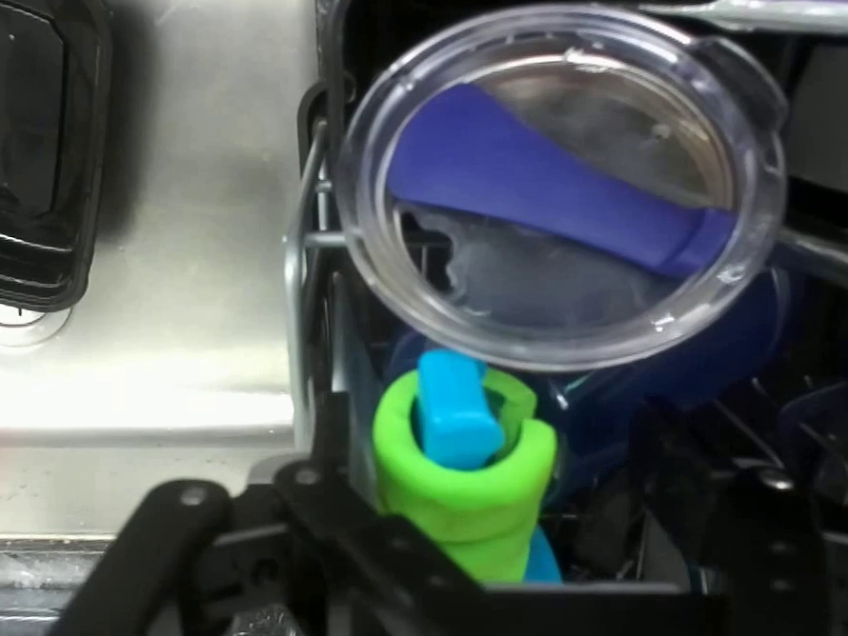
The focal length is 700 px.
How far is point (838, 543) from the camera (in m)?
0.112
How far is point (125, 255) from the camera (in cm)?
52.4
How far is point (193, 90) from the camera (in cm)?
45.4
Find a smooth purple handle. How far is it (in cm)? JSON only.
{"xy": [477, 165], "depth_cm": 15.3}
